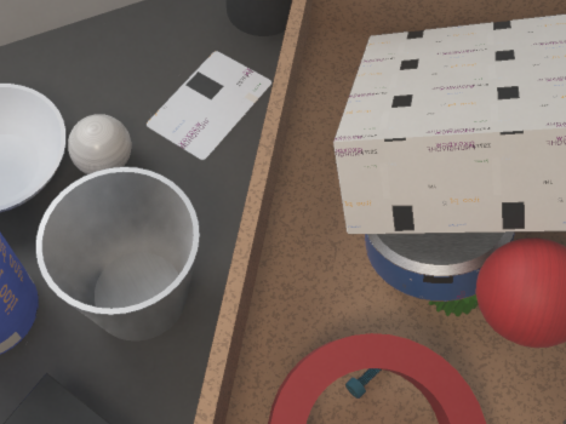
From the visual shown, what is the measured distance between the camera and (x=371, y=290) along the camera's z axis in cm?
46.4

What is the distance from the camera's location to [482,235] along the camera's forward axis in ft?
1.361

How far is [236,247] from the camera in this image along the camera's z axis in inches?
15.57

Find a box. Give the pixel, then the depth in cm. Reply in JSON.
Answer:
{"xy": [543, 125], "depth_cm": 34.8}

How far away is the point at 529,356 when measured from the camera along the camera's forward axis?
0.448 metres

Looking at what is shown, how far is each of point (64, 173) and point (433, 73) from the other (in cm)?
25.7

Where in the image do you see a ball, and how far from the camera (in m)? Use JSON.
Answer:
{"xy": [98, 143], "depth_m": 0.466}

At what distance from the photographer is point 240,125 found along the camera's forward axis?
20.67 inches

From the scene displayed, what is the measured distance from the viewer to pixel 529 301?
0.365 m

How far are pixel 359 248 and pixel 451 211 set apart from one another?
108mm

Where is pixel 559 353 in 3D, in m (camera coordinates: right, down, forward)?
(0.163, 0.084, 0.450)

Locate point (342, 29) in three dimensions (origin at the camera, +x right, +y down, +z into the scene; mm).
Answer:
(45, -141, 565)

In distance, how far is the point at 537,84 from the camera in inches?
15.27

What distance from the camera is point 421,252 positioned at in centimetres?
41.3

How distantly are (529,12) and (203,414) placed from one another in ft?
1.180
